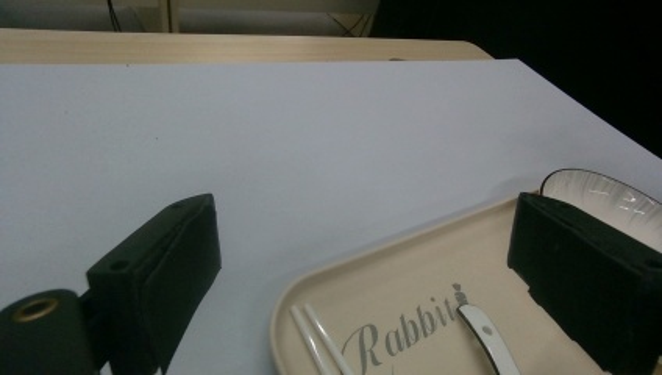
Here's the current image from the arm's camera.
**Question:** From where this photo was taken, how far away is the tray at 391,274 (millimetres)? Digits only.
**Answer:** 216

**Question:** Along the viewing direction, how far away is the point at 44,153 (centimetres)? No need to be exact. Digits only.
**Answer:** 21

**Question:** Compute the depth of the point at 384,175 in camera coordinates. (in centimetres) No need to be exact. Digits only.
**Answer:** 28

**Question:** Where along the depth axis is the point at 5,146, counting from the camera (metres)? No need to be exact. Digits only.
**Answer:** 0.20

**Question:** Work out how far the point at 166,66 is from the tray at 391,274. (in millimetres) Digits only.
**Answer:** 260

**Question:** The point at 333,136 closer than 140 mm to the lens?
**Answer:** no

